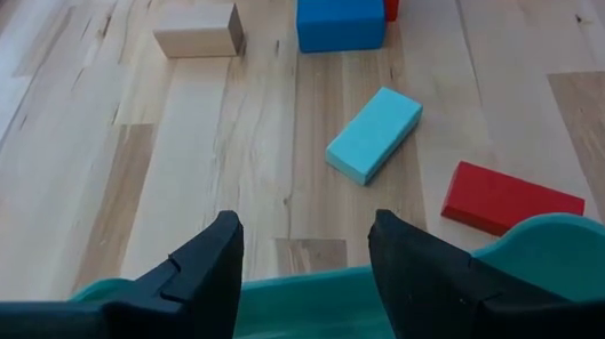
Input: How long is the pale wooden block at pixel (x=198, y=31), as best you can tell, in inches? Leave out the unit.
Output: 2.6
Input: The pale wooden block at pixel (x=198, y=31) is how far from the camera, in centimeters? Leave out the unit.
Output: 27.3
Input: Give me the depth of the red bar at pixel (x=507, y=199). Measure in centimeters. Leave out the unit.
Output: 18.8
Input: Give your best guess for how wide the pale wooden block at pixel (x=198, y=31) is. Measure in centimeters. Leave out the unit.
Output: 4.0
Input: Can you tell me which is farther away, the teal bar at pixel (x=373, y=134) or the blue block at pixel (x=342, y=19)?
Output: blue block
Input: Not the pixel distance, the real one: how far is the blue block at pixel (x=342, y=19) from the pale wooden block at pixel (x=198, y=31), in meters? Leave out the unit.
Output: 0.104
